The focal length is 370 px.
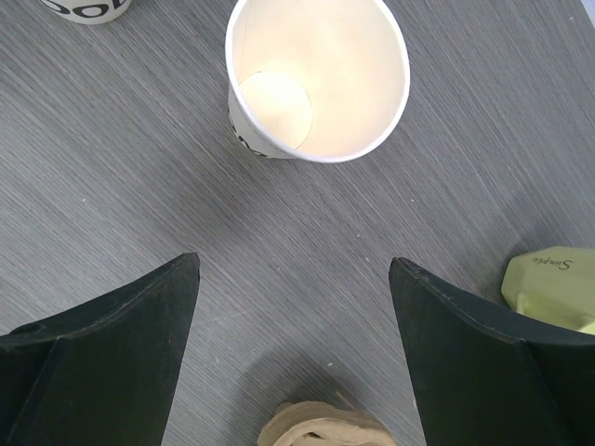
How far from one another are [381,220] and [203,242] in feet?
0.472

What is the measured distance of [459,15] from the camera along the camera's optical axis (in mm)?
309

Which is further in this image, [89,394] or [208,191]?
[208,191]

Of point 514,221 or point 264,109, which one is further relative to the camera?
point 514,221

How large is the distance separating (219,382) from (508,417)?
0.240 m

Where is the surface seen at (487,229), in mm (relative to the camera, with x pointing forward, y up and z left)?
(335, -6, -175)

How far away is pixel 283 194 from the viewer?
0.902ft

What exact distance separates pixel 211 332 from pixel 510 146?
310 millimetres

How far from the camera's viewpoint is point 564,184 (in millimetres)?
360

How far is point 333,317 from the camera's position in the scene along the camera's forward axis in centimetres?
29.5

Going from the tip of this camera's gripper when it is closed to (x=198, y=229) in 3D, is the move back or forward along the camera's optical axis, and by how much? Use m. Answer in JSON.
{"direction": "forward", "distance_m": 0.109}

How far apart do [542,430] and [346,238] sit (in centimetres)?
23.2

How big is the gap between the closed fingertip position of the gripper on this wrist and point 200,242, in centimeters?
12.9

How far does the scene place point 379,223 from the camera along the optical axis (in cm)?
30.1

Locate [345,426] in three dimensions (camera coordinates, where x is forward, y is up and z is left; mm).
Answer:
(234, -132, -30)

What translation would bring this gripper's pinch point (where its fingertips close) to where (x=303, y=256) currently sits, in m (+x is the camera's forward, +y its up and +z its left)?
(0.134, -0.009, -0.006)

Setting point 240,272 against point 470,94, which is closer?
point 240,272

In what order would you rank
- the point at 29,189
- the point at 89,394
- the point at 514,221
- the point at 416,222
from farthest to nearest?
the point at 514,221 → the point at 416,222 → the point at 29,189 → the point at 89,394

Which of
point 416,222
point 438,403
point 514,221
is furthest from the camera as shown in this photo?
point 514,221

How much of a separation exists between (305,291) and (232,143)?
0.125 meters

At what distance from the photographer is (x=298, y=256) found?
282 millimetres

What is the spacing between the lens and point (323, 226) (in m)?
0.287

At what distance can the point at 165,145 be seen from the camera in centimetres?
24.8

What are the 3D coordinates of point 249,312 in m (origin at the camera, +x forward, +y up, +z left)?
(0.274, -0.068, 0.037)

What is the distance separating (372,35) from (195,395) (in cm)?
26.3

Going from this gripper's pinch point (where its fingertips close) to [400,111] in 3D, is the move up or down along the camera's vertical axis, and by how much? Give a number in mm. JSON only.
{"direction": "up", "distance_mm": 72}

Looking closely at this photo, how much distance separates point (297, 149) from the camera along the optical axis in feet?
0.885
